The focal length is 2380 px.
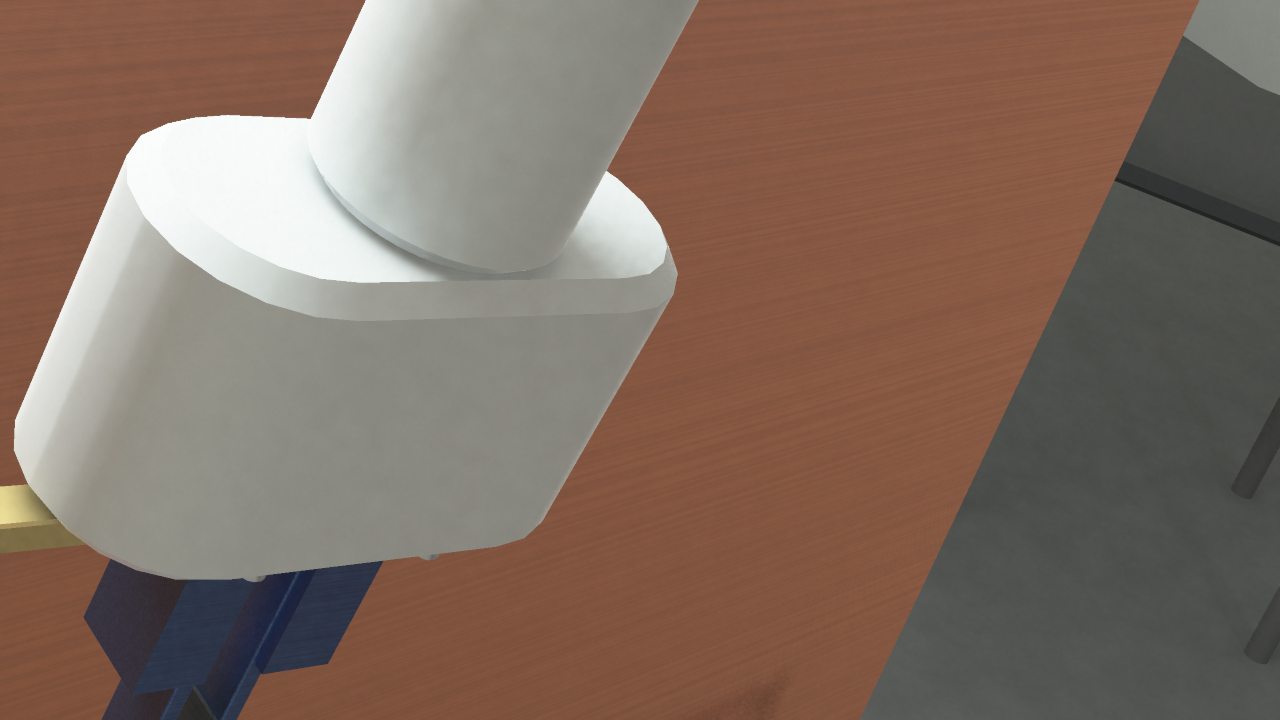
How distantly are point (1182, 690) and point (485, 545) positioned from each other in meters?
2.10

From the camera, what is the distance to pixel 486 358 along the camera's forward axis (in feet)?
1.13

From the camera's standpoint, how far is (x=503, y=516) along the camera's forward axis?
1.236 ft

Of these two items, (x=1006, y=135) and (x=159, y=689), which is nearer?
(x=159, y=689)

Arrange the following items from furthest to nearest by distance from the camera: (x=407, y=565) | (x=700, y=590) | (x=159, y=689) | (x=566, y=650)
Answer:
(x=700, y=590) → (x=566, y=650) → (x=407, y=565) → (x=159, y=689)

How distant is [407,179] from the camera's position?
0.33 metres

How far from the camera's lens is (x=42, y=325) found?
483mm

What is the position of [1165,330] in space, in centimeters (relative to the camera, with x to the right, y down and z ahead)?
(70.8, -4.0, 320.5)

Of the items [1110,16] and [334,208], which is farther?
[1110,16]

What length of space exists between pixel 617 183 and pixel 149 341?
91 mm

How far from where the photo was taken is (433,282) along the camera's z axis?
1.088 ft

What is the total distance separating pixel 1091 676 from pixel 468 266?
2.09 meters

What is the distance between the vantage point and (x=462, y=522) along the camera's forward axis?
0.37m

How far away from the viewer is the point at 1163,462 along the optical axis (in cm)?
283.8

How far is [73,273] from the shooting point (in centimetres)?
48.1

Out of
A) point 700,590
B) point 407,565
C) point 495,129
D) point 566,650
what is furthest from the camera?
point 700,590

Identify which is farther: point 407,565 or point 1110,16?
point 1110,16

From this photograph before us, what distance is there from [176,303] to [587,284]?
65 mm

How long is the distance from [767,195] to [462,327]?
1.124 feet

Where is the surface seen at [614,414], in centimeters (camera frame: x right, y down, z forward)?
(-0.7, 1.5, 67.5)

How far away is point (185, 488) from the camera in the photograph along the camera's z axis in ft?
1.09

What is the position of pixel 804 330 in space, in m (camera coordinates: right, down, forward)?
(0.051, -0.009, 0.733)
